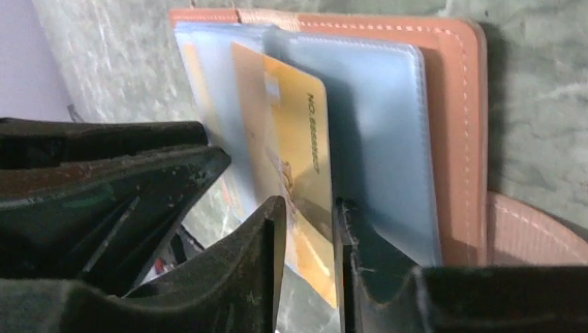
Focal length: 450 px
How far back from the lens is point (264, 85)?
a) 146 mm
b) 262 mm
a) 146 mm
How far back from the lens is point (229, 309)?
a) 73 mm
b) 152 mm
a) 73 mm
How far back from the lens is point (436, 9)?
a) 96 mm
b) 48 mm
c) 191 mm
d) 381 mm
a) 96 mm
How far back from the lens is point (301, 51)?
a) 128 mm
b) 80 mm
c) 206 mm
a) 128 mm
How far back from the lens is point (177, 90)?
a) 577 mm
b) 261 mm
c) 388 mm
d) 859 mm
b) 261 mm
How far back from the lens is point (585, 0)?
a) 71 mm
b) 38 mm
a) 71 mm
